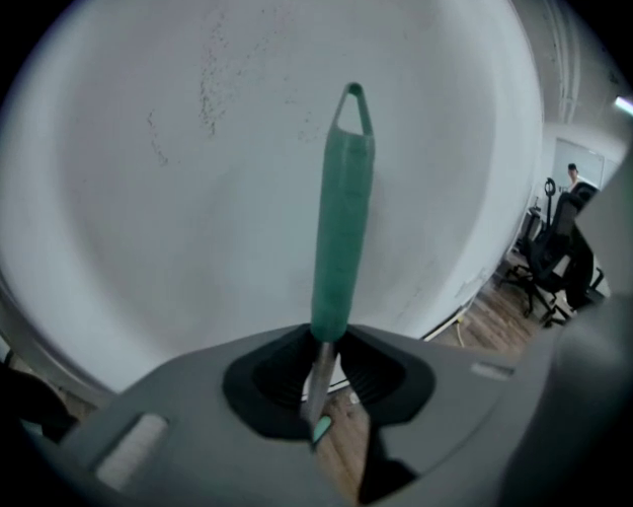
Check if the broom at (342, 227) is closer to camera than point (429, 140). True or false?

True

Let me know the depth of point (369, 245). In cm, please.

14.2 centimetres

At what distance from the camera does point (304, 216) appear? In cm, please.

10.7 centimetres

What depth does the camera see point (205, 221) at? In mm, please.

85 millimetres

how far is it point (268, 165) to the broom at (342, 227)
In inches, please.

2.4 inches

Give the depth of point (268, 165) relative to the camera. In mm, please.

82 millimetres

